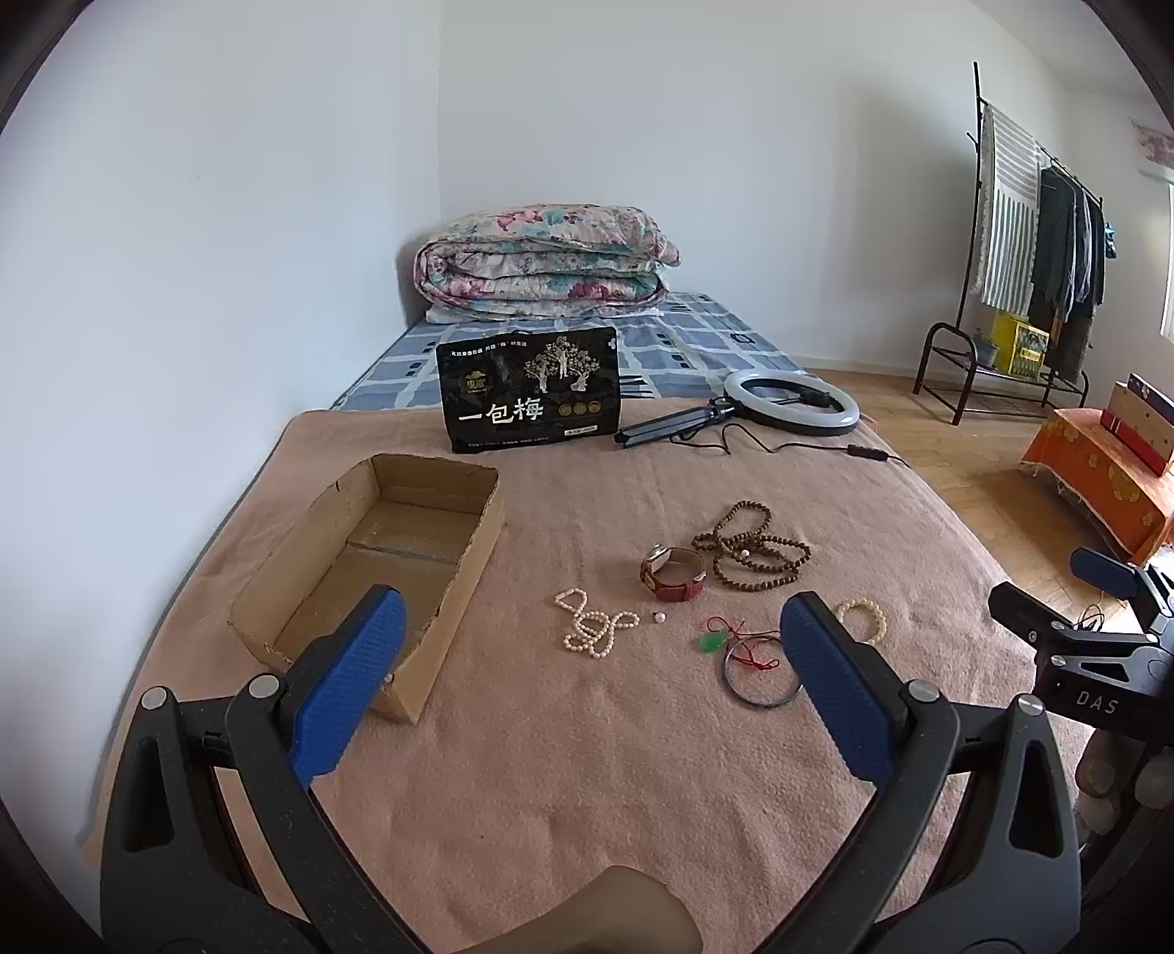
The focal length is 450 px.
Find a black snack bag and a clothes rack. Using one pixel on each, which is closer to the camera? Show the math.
Black snack bag: at (515, 389), depth ≈ 57.7 cm
Clothes rack: at (963, 356), depth ≈ 152.0 cm
Depths: 57.7 < 152.0
Closer: black snack bag
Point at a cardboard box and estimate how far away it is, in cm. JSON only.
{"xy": [413, 525], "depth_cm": 45.3}
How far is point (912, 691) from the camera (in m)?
0.060
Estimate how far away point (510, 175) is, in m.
1.405
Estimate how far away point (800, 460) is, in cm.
59.0
